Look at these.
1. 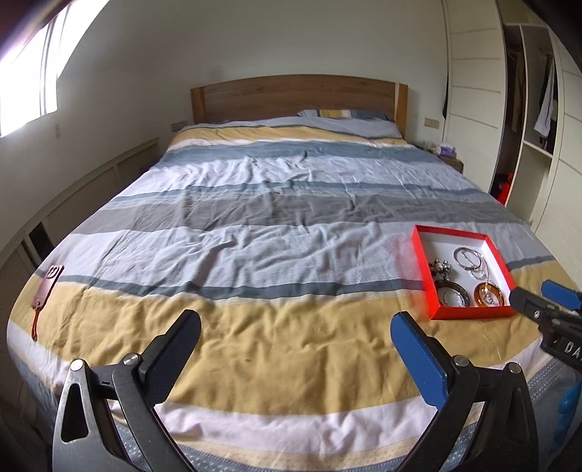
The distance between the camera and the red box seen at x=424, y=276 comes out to 34.3 centimeters.
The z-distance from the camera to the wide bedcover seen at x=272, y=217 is 51.8 centimeters.
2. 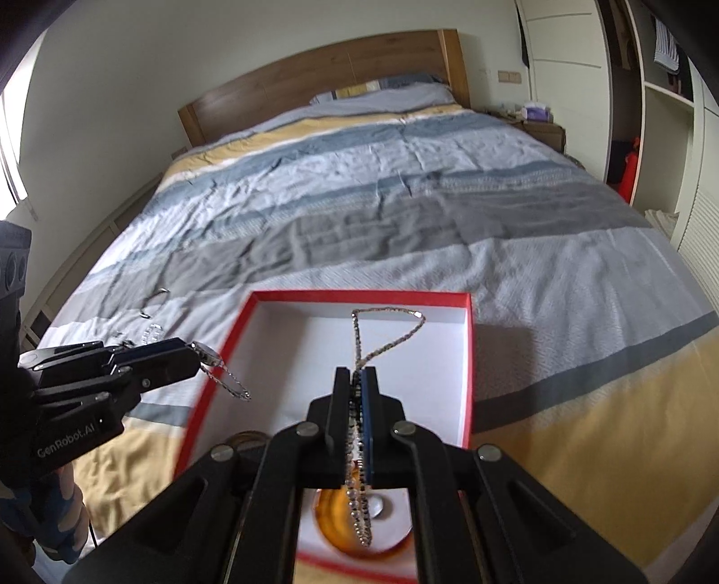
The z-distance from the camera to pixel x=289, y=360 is 24.8 centimeters.
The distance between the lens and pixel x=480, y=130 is 66.2 centimeters.
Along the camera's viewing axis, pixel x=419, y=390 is 20.0 centimeters out.
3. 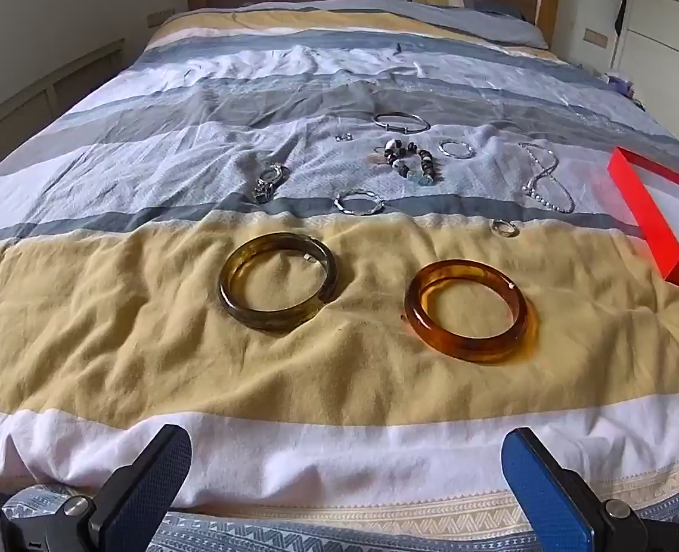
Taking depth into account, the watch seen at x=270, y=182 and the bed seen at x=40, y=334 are 23.5 centimeters apart.
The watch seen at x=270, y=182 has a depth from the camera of 32.2 centimeters.
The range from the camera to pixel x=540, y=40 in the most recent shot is 122.5 centimeters.
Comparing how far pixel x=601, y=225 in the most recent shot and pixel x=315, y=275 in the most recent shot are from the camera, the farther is pixel x=601, y=225 in the most recent shot.
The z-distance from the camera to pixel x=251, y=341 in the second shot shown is 26.1 centimeters.
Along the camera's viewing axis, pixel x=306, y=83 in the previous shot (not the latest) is 123.6 centimeters out.
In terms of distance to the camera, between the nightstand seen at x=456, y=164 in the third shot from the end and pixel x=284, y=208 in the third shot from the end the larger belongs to the nightstand seen at x=456, y=164 in the third shot from the end.
